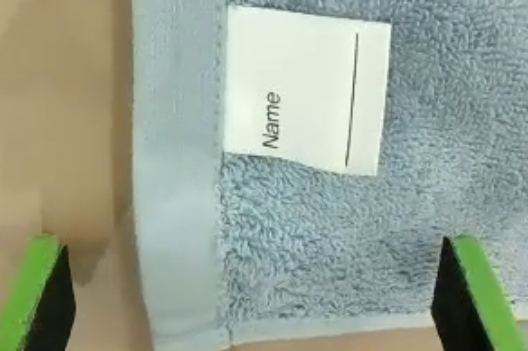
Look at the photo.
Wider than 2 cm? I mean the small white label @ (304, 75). yes
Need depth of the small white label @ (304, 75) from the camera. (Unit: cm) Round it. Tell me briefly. 13 cm from the camera.
